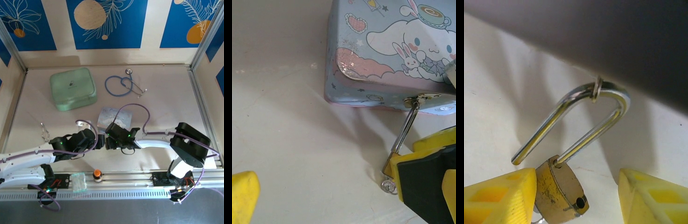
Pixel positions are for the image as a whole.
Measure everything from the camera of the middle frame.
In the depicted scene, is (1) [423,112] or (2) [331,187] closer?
(2) [331,187]

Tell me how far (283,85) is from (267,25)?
0.07 meters

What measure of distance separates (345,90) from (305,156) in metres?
0.08

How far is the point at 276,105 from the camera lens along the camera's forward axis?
0.19m

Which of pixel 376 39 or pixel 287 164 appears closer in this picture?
pixel 376 39

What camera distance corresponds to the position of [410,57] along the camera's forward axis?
0.15 meters

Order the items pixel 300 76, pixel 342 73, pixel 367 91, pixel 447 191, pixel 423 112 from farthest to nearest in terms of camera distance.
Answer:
1. pixel 423 112
2. pixel 300 76
3. pixel 367 91
4. pixel 342 73
5. pixel 447 191

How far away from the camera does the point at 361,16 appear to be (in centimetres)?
15.1

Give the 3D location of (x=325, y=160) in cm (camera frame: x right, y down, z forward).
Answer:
(-1.9, 4.9, 18.7)

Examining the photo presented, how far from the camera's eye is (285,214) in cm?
16.6

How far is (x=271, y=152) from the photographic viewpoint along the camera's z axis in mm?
176

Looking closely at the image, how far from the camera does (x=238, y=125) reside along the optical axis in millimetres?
174

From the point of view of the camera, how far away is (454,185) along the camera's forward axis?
0.08 meters

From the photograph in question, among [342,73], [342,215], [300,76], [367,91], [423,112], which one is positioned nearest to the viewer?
[342,73]

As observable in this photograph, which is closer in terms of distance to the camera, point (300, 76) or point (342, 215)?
point (342, 215)

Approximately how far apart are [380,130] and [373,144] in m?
0.02

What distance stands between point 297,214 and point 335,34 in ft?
0.53

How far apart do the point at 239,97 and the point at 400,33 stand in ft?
0.53

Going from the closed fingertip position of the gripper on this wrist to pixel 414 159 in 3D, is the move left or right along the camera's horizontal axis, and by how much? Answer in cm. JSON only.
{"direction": "right", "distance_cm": 4.9}

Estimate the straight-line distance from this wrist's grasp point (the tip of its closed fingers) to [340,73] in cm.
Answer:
7.5

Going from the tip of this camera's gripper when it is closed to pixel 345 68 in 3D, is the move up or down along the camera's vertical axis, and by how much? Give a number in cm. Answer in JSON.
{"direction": "up", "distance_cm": 6.7}

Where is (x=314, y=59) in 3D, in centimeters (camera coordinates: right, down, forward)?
(-3.3, -6.0, 21.0)

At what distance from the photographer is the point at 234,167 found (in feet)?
0.54

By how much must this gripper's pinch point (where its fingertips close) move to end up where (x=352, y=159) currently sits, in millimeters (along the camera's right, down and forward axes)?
(5, 16, 100)

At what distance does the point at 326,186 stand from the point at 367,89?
0.10m

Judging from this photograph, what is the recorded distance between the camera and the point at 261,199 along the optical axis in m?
0.16

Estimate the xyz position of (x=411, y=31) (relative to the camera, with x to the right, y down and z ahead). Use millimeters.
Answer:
(60, -72, 162)
